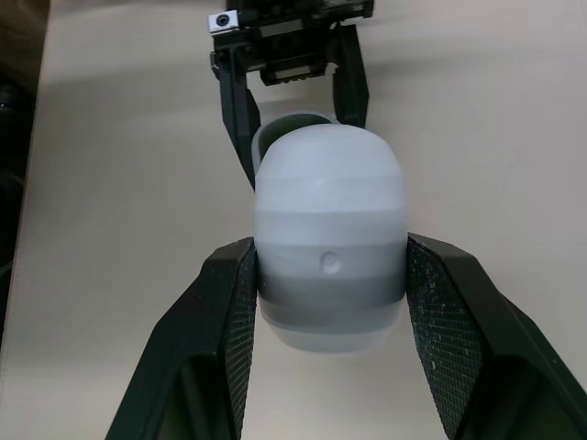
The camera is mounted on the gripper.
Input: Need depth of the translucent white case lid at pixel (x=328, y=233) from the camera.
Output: About 8.5 cm.
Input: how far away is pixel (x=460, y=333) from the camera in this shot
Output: I'd say 6.4 cm.
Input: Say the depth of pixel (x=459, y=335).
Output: Depth: 6.5 cm.
